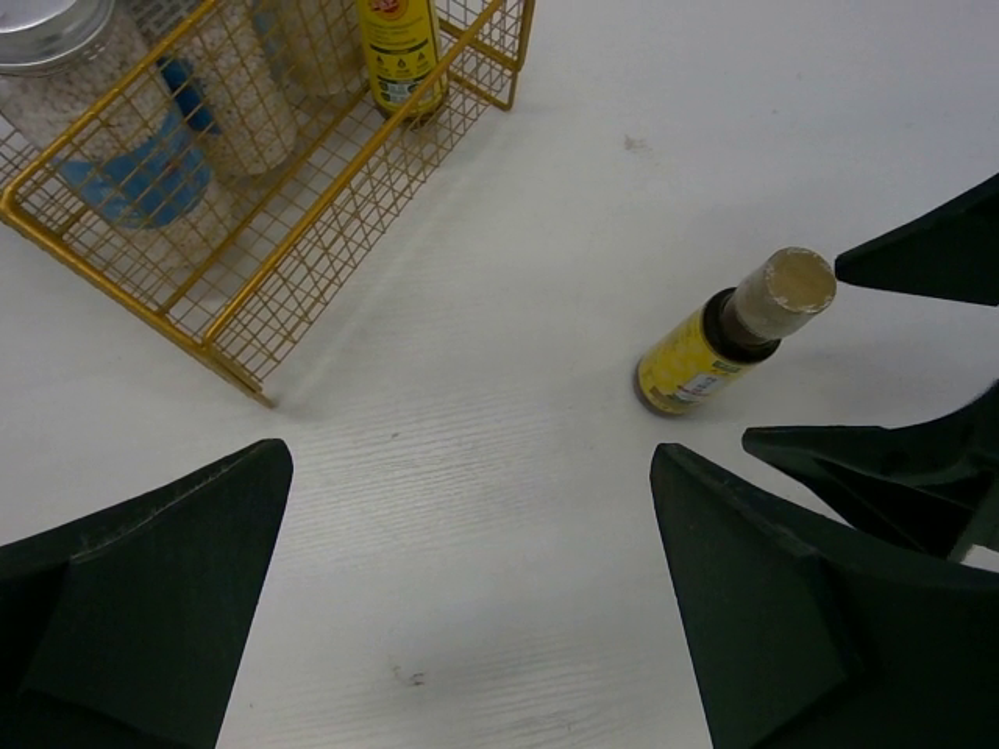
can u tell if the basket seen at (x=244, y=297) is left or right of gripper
left
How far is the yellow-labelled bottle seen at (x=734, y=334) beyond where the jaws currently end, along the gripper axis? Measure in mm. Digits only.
96
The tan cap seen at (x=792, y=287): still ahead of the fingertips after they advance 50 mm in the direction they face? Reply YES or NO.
YES
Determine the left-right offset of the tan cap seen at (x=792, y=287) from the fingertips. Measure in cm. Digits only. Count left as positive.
-11.4
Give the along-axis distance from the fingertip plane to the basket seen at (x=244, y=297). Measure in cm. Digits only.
10.0
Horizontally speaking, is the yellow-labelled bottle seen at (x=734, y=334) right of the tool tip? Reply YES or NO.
YES
